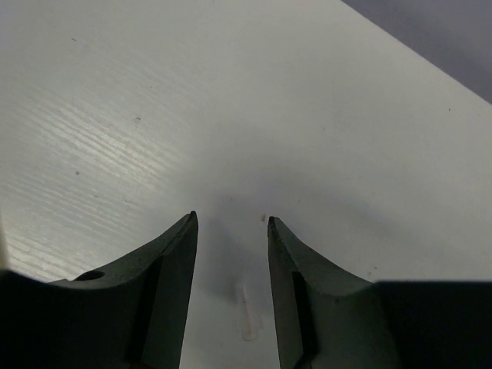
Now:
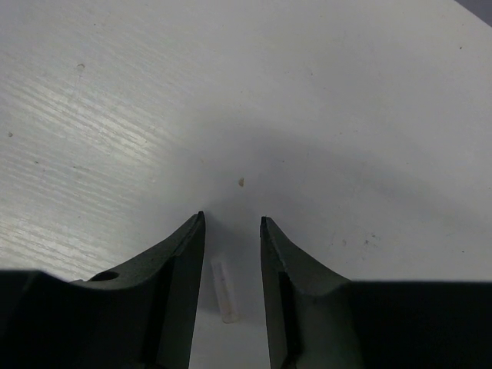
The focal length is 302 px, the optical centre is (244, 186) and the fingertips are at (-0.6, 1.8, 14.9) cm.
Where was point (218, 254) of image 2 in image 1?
[240, 280]
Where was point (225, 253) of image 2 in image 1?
[247, 279]
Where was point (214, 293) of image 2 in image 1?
[235, 315]
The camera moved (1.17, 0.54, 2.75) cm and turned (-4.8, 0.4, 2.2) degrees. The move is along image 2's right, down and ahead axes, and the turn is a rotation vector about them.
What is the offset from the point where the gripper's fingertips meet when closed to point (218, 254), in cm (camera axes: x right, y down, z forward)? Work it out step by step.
Same point in image 1: (240, 280)
Lens distortion: small
Corrected for the turn = (240, 280) rotated by (4.8, -0.4, -2.2) degrees = (241, 253)
Parallax in x = 241 - 218 = 23 px
Pixels from centre = 241 - 244 = -3 px
Depth = (focal length * move right - pixels from centre * move ahead) / parallax = (302 * 1.17 - (-3) * 2.75) / 23 = (353.34 - (-8.25)) / 23 = 361.59 / 23 = 15.7 cm
Right of the camera = (x - centre x) * depth / focal length = (218 - 244) * 15.7 / 302 = -1.4 cm
Down from the camera = (y - centre y) * depth / focal length = (254 - 186) * 15.7 / 302 = 3.5 cm
From the fingertips = (right, down, depth) - fingertips = (-1.4, 3.5, 15.7) - (-0.6, 1.8, 14.9) = (-0.8, 1.7, 0.8) cm
Between the fingers? maybe
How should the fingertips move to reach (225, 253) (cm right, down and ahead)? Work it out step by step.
Same point in image 1: (247, 279)
Lens distortion: small
Corrected for the turn = (247, 279) rotated by (4.8, -0.4, -2.2) degrees = (248, 252)
Parallax in x = 248 - 225 = 23 px
Pixels from centre = 248 - 244 = 4 px
Depth = (focal length * move right - pixels from centre * move ahead) / parallax = (302 * 1.17 - 4 * 2.75) / 23 = (353.34 - 11) / 23 = 342.34 / 23 = 14.9 cm
Right of the camera = (x - centre x) * depth / focal length = (225 - 244) * 14.9 / 302 = -0.9 cm
Down from the camera = (y - centre y) * depth / focal length = (253 - 186) * 14.9 / 302 = 3.3 cm
From the fingertips = (right, down, depth) - fingertips = (-0.9, 3.3, 14.9) - (-0.6, 1.8, 14.9) = (-0.3, 1.5, 0.0) cm
Between the fingers? yes
